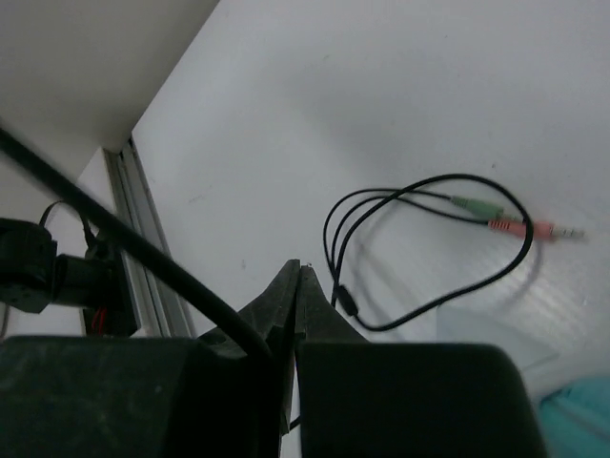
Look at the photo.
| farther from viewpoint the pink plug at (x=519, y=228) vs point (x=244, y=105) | point (x=244, y=105) |
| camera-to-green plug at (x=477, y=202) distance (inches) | 9.1 |
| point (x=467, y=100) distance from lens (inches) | 10.1 |
